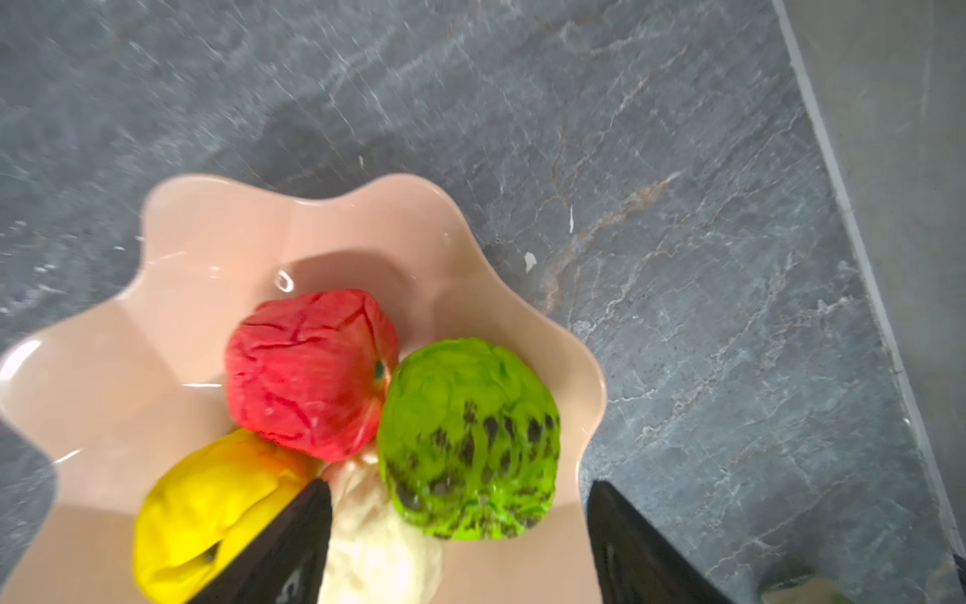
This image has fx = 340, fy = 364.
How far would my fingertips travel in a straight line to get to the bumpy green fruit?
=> 1.8 cm
